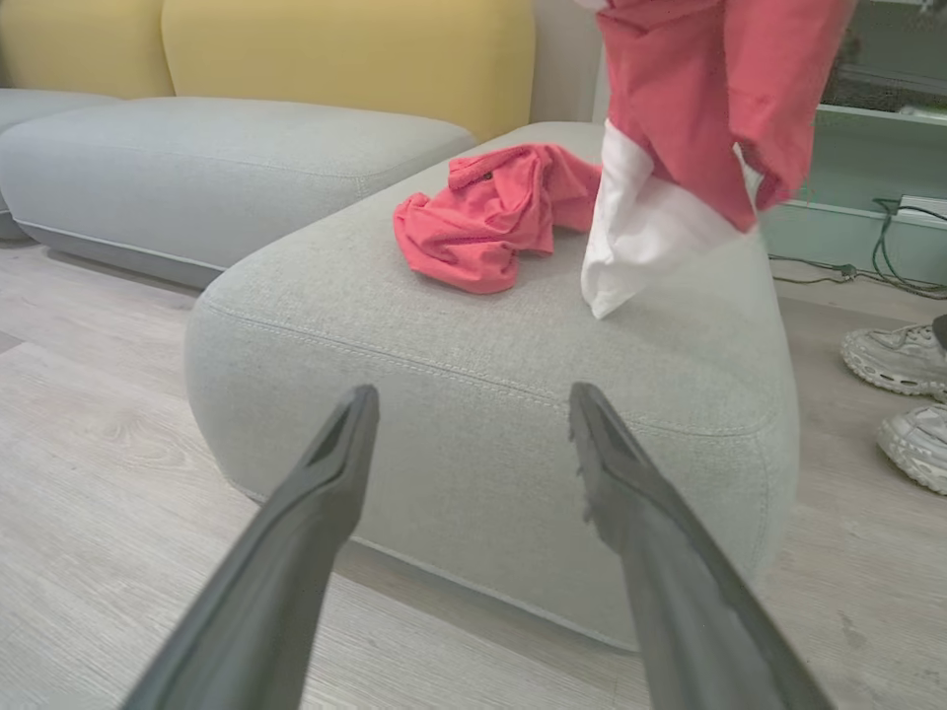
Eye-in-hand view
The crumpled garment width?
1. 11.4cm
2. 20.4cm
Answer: 1.
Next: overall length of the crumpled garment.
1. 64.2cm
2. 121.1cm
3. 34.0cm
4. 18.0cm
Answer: 4.
